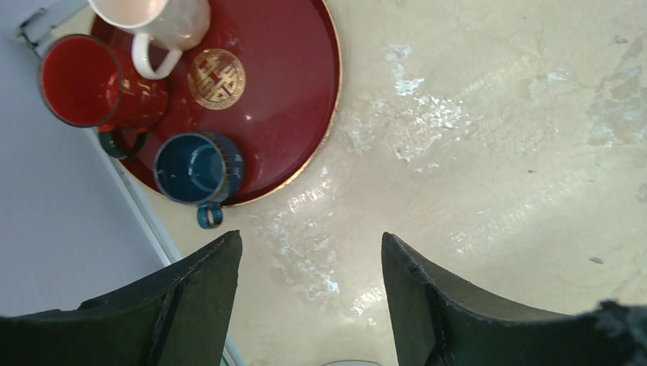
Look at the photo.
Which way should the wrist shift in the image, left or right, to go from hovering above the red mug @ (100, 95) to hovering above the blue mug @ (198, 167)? right
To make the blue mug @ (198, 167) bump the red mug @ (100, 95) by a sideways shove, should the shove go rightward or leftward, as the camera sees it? leftward
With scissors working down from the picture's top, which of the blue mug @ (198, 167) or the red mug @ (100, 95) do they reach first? the red mug
